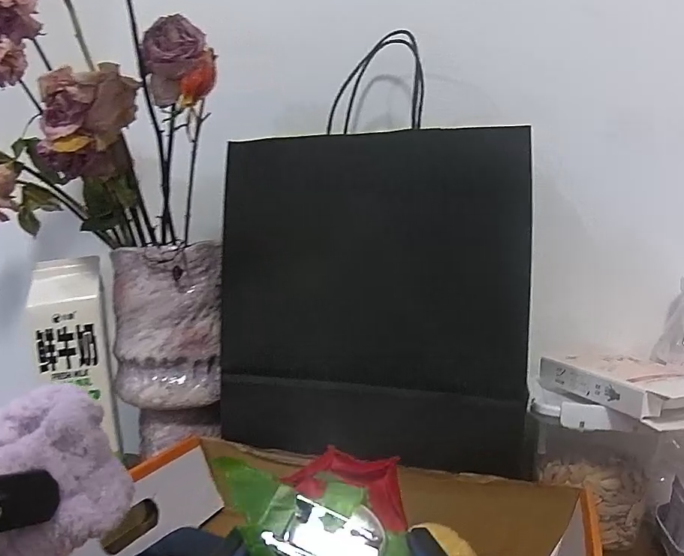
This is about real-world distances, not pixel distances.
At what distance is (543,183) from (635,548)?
0.329 meters

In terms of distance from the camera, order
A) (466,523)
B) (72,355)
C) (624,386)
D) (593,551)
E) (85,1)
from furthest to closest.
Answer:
1. (85,1)
2. (72,355)
3. (466,523)
4. (624,386)
5. (593,551)

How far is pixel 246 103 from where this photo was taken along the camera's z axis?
571 millimetres

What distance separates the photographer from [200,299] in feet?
1.566

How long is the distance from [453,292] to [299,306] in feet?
0.403

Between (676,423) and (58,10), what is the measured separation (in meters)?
0.841

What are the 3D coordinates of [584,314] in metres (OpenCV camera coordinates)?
(0.223, 0.025, 0.482)

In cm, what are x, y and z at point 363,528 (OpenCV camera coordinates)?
(0.5, 5.9, 12.3)

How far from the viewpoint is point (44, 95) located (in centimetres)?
38.1

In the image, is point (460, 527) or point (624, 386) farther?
point (460, 527)

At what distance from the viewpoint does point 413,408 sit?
413mm

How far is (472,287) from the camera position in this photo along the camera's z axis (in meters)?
0.395

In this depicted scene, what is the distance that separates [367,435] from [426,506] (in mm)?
73

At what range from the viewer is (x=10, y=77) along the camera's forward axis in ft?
1.513

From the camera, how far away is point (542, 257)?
0.492m

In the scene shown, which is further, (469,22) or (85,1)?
(85,1)

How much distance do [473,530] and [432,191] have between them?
0.831ft

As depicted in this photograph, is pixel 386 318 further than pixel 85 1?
No

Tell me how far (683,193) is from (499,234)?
22.0 centimetres

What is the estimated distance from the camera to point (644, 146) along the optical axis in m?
0.456

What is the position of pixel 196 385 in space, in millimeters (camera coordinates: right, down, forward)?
(-128, 91, 472)

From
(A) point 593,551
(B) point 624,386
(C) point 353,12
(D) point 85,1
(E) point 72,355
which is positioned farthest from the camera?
(D) point 85,1

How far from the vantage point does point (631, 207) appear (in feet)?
1.520
